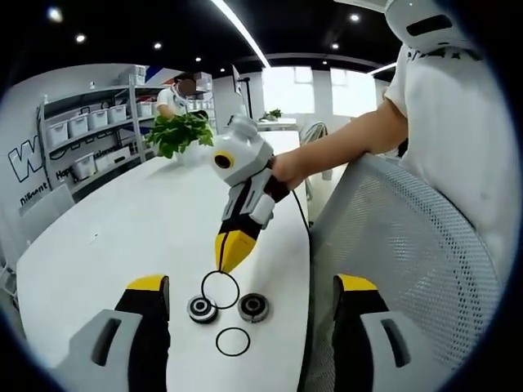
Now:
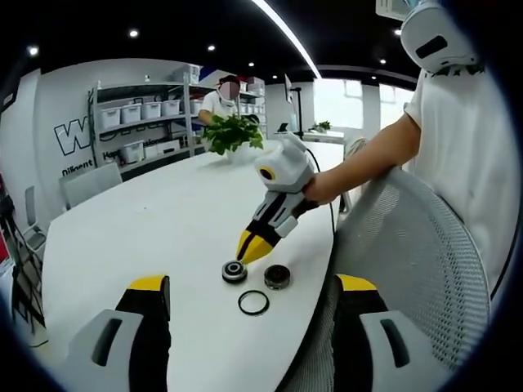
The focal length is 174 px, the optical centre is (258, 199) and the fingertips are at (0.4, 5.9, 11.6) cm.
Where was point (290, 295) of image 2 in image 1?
[274, 325]
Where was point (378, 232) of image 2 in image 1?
[363, 231]
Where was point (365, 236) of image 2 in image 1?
[349, 239]
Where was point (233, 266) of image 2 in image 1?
[199, 304]
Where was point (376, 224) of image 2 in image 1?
[359, 223]
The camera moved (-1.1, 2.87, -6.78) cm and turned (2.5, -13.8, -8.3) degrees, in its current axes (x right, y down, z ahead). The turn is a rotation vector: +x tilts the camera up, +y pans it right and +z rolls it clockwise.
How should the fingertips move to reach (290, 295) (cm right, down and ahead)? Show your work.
In image 1: (274, 325)
Lens distortion: too large to triangulate
Estimated depth ~ 23.6 cm
Right of the camera ~ 5.0 cm
Down from the camera ~ 14.9 cm
Offset = (right, down, depth) - fingertips = (5.0, 14.9, 23.6) - (0.4, 5.9, 11.6) = (4.6, 9.0, 12.0) cm
Would the fingertips close on that exact spot? no
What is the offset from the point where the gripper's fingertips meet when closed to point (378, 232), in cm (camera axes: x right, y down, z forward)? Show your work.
In image 1: (363, 231)
Lens distortion: too large to triangulate
Estimated depth ~ 23.3 cm
Right of the camera ~ 19.9 cm
Down from the camera ~ 5.5 cm
Offset = (right, down, depth) - fingertips = (19.9, 5.5, 23.3) - (0.4, 5.9, 11.6) = (19.5, -0.4, 11.7) cm
Would the fingertips close on that exact spot? no
